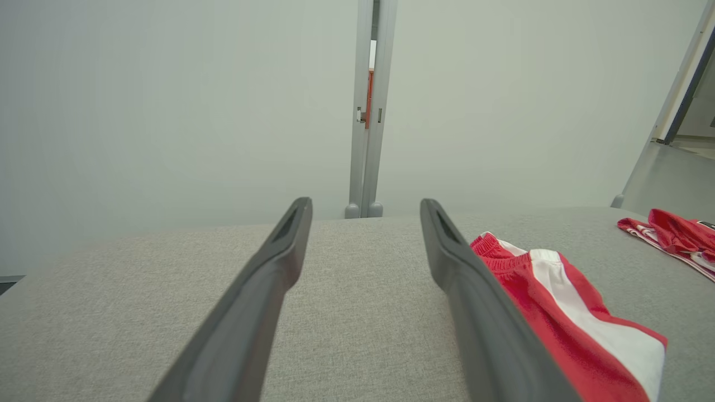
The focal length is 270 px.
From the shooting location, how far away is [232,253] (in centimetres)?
34.6

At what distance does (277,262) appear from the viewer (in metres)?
0.077

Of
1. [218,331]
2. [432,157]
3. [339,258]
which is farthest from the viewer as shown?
[432,157]

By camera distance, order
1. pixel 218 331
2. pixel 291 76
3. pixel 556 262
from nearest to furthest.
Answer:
pixel 218 331 < pixel 556 262 < pixel 291 76

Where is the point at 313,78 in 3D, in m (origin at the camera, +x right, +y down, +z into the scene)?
(-0.098, -0.255, 0.606)

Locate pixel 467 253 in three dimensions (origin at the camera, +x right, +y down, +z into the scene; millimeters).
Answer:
(32, 18, 79)

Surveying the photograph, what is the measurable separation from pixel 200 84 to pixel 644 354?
0.729 meters

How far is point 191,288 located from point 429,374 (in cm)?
25.1

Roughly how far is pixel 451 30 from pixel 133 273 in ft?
2.414

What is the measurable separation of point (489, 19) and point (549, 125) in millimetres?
365

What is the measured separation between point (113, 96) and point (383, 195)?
2.168 feet

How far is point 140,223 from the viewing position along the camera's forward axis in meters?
0.669

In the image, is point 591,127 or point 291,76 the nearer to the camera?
point 291,76

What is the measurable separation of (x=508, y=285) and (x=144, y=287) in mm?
364

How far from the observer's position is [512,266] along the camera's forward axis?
0.226 m

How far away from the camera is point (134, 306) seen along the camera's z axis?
265 millimetres

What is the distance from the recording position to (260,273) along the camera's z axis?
0.072 m

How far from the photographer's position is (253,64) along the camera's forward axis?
0.571m

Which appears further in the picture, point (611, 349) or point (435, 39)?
point (435, 39)

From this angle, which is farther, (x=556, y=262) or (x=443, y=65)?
(x=443, y=65)

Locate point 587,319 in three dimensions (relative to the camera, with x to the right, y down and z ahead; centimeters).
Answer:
(15.4, 8.5, 17.6)

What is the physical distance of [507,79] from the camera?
69.5 cm

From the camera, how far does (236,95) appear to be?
59.0 centimetres
